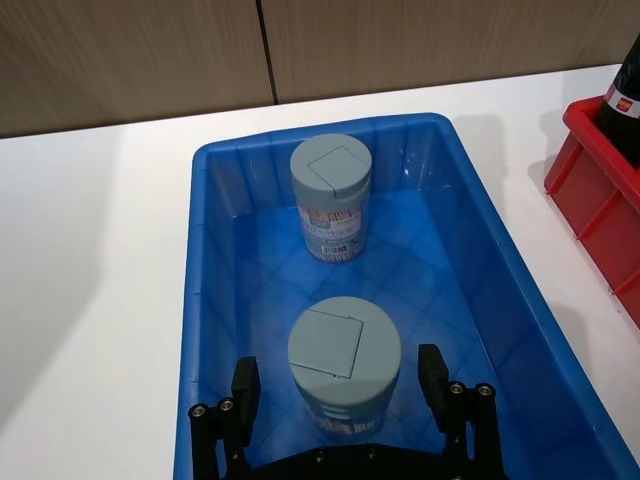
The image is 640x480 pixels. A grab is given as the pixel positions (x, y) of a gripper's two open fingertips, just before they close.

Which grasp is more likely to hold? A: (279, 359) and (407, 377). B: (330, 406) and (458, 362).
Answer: A

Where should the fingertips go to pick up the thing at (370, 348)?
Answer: [[270, 365], [416, 373]]

